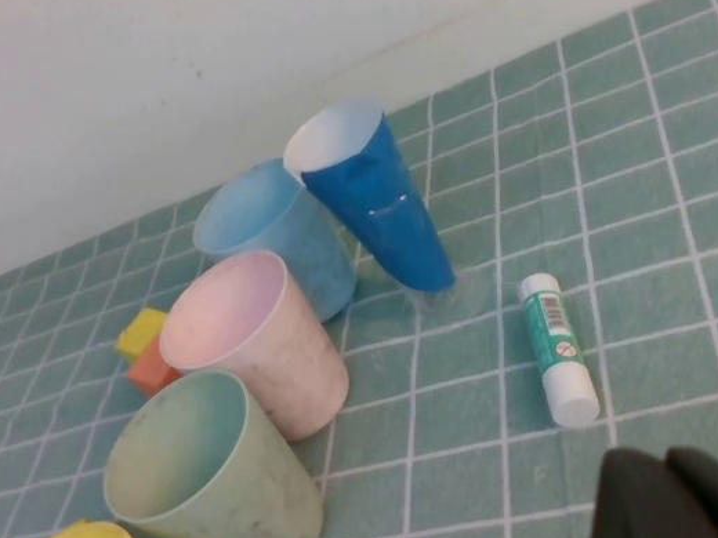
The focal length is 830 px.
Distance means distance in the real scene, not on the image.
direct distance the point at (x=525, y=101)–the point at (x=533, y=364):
22 centimeters
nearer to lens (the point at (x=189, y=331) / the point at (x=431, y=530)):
the point at (x=431, y=530)
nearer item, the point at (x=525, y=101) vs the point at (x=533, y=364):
the point at (x=533, y=364)
